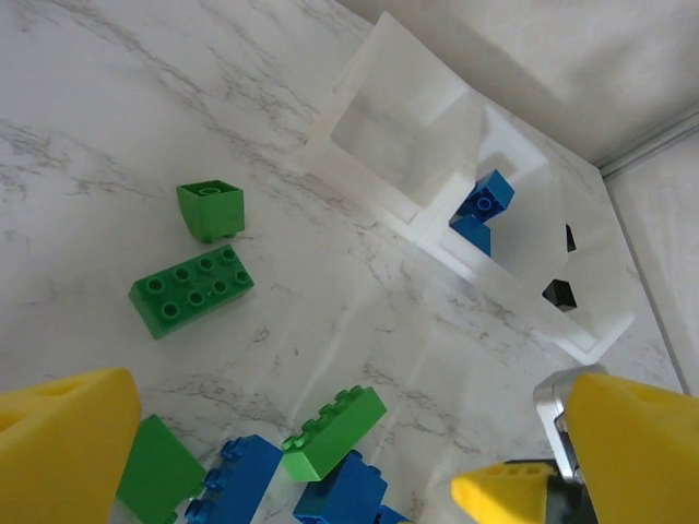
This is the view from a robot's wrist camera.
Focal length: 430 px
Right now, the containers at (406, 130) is 41.7 cm from the gripper tips.
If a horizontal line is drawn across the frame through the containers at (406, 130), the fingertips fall below it.
